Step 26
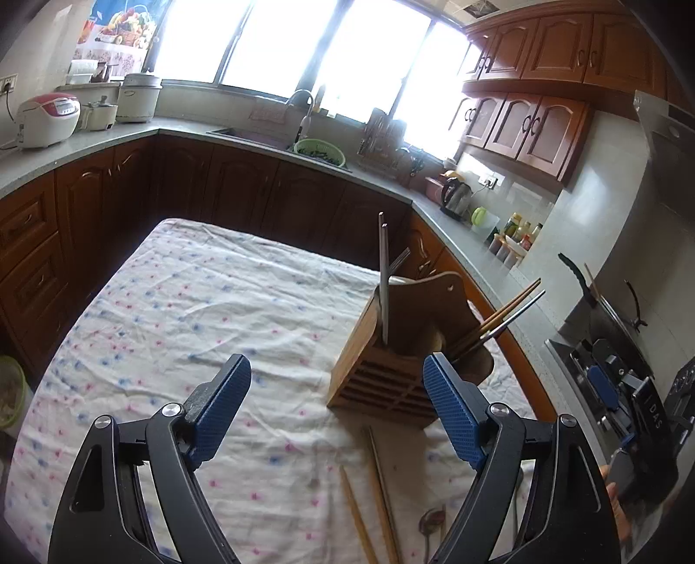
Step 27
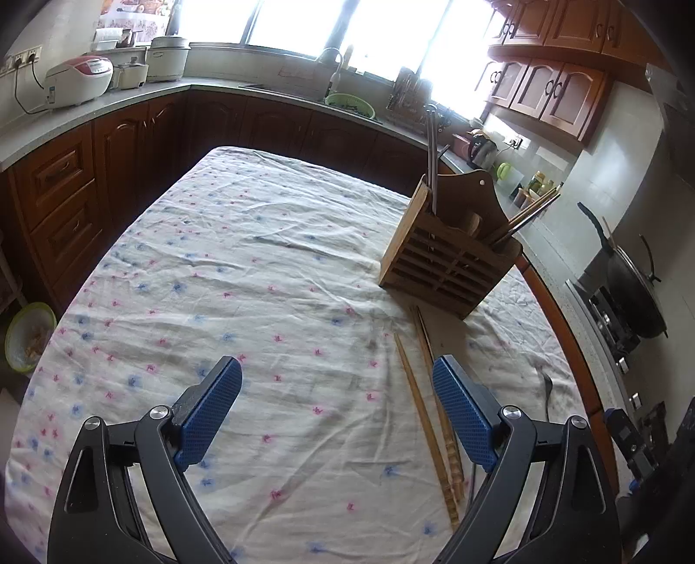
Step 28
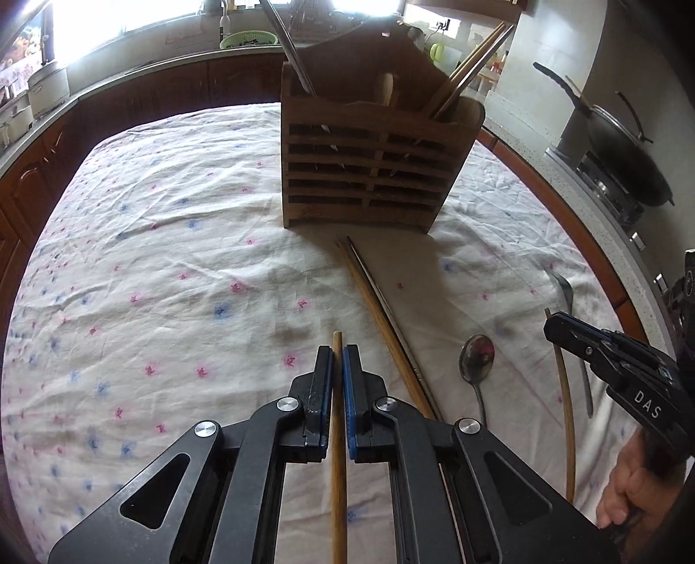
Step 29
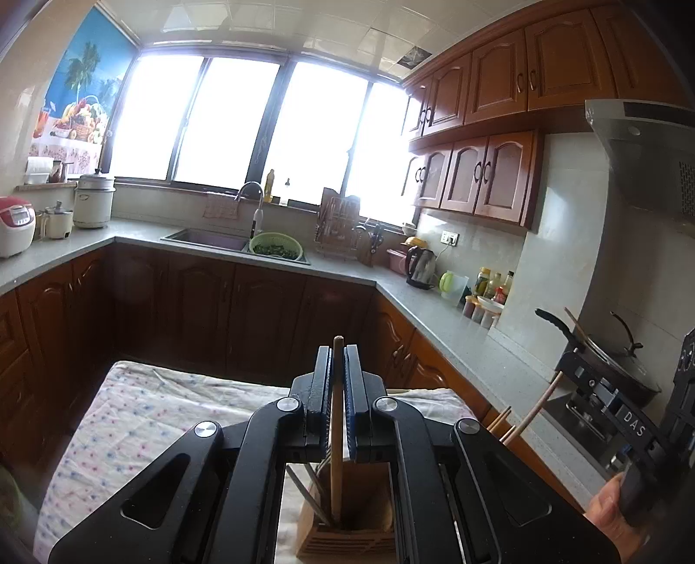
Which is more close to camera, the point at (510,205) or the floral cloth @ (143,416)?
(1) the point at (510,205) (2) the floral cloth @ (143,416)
(2)

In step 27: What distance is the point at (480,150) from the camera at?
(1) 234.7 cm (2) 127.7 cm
(2)

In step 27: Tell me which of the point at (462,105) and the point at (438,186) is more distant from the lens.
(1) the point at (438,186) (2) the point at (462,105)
(2)

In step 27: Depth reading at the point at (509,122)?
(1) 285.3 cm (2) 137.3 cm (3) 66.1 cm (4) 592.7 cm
(2)

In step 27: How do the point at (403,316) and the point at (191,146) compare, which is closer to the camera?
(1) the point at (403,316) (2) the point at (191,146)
(1)

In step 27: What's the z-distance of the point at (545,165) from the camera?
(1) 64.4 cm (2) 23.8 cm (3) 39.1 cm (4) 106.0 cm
(4)

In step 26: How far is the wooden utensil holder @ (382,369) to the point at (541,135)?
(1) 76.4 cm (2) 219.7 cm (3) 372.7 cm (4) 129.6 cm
(4)

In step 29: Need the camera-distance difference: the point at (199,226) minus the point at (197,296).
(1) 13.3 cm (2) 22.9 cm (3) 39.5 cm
(3)

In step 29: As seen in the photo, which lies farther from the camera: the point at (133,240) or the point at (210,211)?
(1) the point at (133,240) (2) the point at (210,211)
(2)

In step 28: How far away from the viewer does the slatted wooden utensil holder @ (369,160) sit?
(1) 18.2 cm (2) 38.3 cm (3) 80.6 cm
(1)

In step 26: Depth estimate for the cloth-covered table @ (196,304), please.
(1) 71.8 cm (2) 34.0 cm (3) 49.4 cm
(2)

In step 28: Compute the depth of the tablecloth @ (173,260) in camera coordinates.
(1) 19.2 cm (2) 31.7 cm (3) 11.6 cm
(1)

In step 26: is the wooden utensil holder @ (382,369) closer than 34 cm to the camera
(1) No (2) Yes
(2)

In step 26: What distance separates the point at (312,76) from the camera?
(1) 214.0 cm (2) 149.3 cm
(2)

